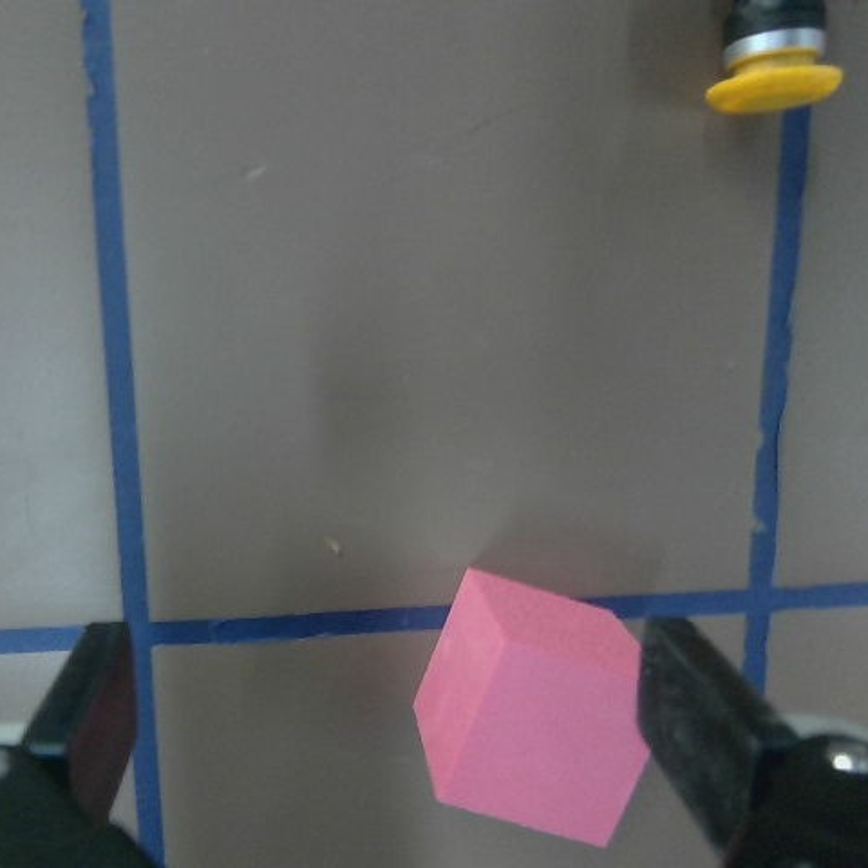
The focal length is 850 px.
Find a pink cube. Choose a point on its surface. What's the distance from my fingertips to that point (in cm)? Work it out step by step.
Where the fingertips would meet: pixel (384, 636), depth ≈ 15.9 cm
Pink cube: pixel (523, 706), depth ≈ 26.3 cm
Ahead = object depth - fingertip depth = 26.3 - 15.9 = 10.4 cm
Right of the fingertips ≈ 5.0 cm
Down from the fingertips ≈ 4.7 cm
Distance = √(ahead² + right² + down²) = √(10.4² + 5.0² + 4.7²) = 12.5 cm
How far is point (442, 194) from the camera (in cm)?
29.3
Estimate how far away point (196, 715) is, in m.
0.329
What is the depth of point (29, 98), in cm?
28.5
